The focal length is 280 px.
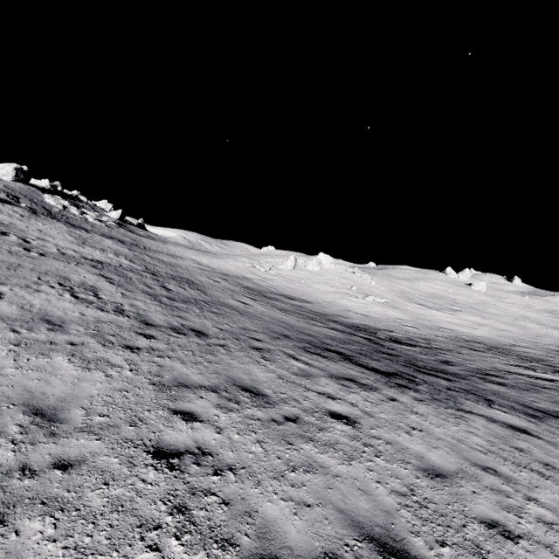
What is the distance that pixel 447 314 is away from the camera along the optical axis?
39.7 metres

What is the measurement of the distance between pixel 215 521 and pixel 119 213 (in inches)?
2157

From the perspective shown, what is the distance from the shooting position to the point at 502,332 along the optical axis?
117ft

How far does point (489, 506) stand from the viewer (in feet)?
17.1

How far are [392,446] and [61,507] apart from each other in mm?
6048

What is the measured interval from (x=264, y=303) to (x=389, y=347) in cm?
909

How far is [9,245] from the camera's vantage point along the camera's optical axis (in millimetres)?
14469

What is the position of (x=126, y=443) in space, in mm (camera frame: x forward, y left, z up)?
(4539, 2489, -2660)

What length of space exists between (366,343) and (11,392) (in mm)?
15228

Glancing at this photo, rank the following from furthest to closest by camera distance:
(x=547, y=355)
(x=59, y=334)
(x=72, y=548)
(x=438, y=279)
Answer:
(x=438, y=279) > (x=547, y=355) > (x=59, y=334) > (x=72, y=548)

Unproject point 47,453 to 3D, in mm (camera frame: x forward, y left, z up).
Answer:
(4008, 3325, -2499)

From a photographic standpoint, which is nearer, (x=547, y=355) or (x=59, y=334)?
(x=59, y=334)

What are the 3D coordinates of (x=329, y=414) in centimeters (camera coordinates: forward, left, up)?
(700, -126, -338)

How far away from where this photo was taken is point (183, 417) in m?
5.51

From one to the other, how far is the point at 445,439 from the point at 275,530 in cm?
557

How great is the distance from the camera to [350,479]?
4.98m

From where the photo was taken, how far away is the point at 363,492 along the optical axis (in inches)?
188

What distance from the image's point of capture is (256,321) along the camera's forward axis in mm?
14203

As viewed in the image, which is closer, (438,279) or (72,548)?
(72,548)

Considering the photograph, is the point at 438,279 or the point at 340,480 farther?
the point at 438,279

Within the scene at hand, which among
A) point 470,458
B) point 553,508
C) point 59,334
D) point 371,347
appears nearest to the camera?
point 553,508

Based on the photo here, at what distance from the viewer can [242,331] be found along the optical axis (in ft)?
39.0

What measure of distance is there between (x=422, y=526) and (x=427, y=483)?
1178mm
